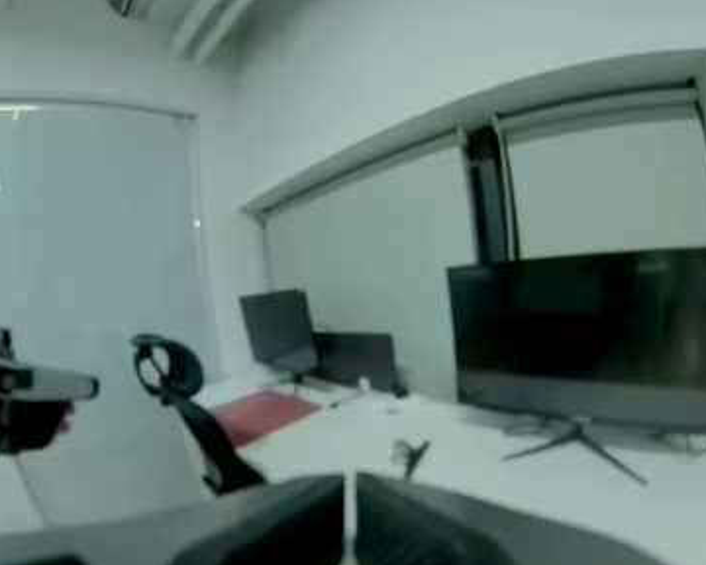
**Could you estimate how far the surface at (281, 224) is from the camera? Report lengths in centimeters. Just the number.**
178

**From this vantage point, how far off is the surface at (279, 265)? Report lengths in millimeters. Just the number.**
1812

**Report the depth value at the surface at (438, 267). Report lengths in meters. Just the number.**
1.13

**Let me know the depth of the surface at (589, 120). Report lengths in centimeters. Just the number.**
79

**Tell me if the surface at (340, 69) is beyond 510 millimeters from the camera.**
Yes

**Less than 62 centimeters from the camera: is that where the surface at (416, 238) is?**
No

